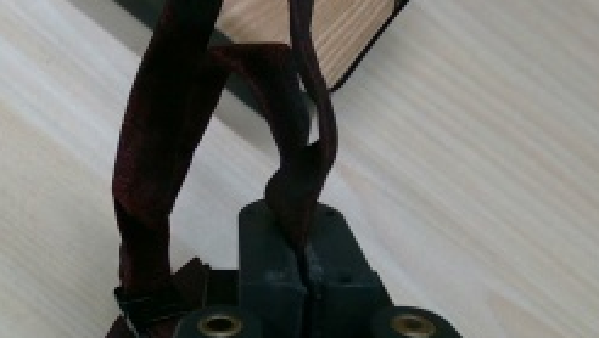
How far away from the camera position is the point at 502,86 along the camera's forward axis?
28.2 centimetres

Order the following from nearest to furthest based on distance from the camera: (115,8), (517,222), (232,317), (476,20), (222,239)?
(232,317) < (222,239) < (115,8) < (517,222) < (476,20)

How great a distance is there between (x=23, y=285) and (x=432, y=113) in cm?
19.3

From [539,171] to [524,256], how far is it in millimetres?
46

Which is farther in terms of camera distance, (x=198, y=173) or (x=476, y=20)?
(x=476, y=20)

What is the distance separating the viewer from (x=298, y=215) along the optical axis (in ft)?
0.295

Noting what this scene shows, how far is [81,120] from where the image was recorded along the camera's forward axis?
0.676 feet

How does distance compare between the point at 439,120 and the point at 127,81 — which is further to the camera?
the point at 439,120

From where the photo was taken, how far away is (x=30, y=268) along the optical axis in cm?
17.9

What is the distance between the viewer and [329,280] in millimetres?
79

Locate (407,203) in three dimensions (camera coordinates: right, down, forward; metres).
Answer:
(0.047, 0.015, 0.239)

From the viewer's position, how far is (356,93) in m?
0.252

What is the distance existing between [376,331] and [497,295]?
18.4 centimetres

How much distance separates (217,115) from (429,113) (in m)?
0.102

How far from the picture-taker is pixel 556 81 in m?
0.294

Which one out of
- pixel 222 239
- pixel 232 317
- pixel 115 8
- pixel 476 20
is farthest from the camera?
pixel 476 20

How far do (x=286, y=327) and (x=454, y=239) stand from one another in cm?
17.4

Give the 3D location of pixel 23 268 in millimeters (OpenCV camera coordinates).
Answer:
(-99, 36, 179)

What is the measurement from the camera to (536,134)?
27.7 centimetres

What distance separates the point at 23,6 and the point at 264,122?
113 mm

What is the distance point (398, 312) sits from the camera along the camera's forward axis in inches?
3.01

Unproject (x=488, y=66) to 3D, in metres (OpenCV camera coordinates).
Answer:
(0.094, -0.051, 0.283)

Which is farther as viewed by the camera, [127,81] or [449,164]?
[449,164]
